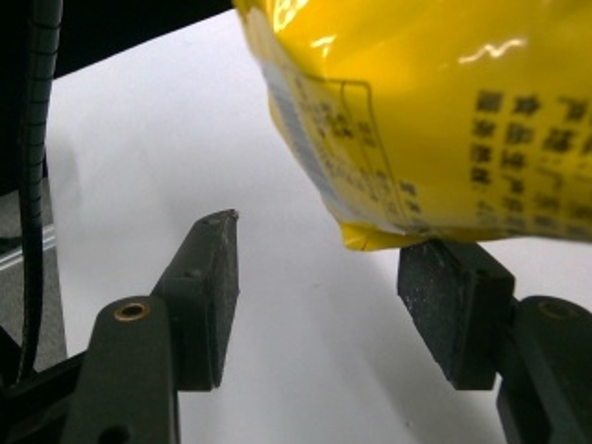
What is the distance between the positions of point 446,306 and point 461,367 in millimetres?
12

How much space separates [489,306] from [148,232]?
7.16 inches

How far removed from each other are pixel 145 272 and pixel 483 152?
0.601 ft

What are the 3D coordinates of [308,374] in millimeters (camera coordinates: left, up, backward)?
(-5, -59, -155)

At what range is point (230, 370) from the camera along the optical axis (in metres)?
0.161

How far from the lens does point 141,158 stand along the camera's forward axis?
25.3 cm

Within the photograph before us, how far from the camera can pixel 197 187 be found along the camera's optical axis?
0.749 ft

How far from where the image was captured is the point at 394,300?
16.8 cm

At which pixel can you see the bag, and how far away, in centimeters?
(489,111), 4.2 centimeters

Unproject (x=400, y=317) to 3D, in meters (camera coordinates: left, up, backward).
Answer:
(-0.042, -0.038, -0.163)

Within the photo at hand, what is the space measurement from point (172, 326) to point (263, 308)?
105 millimetres

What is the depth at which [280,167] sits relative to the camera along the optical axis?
22.7cm

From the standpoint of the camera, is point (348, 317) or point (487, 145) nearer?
point (487, 145)

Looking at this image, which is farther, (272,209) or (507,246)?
(272,209)

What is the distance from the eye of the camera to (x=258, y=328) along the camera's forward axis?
0.560ft

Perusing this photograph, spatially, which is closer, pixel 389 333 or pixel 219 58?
pixel 389 333

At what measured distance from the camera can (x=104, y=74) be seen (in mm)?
324

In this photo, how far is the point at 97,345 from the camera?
0.198 feet
